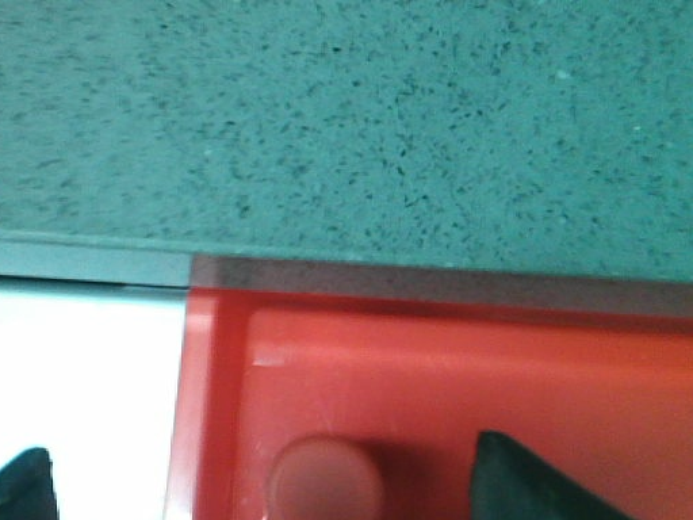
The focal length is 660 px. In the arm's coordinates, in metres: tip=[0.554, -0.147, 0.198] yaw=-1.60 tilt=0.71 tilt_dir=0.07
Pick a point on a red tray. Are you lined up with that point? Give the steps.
Red tray: pixel (405, 379)
Where the gripper would land if it went straight down: (299, 516)
Gap right in the picture ~ 0.045 m
Gap up in the picture ~ 0.057 m
Picture right, in the arm's axes = (cos(yaw), sin(yaw)) = (cos(-1.60), sin(-1.60)) = (-0.029, -1.000)
Picture up, in the arm's axes = (-sin(yaw), cos(yaw)) = (1.000, -0.029)
Move = gap right * picture right + gap up * picture up = 0.045 * (-0.029, -1.000) + 0.057 * (1.000, -0.029) = (0.056, -0.047) m
Target = tip + move = (0.554, -0.147) + (0.056, -0.047) = (0.610, -0.194) m
Length of the move = sqrt(0.056**2 + (-0.047)**2) = 0.073 m
Lined up (within 0.02 m)? 0.073 >= 0.02, so no
